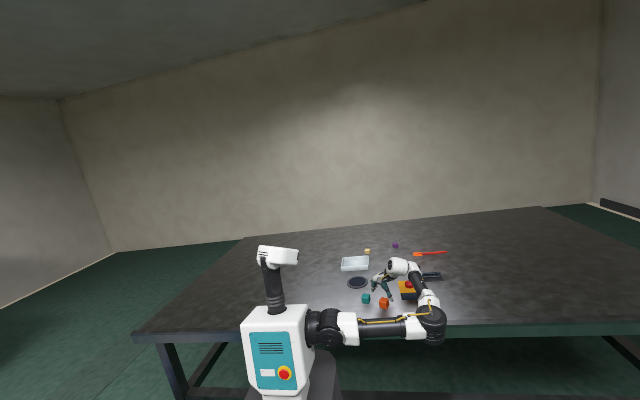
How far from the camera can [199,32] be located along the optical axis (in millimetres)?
3664

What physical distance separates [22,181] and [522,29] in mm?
8533

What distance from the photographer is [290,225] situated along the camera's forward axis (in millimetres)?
5248

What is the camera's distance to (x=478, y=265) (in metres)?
1.528

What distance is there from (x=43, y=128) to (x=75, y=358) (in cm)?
481.4

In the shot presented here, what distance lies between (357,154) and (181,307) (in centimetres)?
368.9

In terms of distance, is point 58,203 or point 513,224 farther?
point 58,203

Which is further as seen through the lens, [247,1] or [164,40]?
[164,40]

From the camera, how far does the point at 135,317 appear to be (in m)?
3.287

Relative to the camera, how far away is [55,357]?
2.797 m

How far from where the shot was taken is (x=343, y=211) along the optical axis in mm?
4989

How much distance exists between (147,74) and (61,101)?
2153 mm

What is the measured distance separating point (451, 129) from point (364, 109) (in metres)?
1.441

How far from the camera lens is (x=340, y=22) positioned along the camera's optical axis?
4.170m

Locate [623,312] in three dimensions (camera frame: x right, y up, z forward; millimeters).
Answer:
(1182, -438, 1040)

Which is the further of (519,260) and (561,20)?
(561,20)

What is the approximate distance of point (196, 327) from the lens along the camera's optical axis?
1.426m

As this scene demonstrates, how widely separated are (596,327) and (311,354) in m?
1.082

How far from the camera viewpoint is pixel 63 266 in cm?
520.4

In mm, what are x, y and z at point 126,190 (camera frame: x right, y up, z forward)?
(-4131, 203, 5702)

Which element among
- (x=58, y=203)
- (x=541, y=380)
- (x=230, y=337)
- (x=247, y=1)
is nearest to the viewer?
(x=230, y=337)

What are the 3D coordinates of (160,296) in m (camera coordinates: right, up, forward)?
(-2.212, -1.338, 3.704)

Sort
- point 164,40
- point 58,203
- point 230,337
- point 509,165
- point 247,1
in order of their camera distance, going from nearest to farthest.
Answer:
1. point 230,337
2. point 247,1
3. point 164,40
4. point 509,165
5. point 58,203
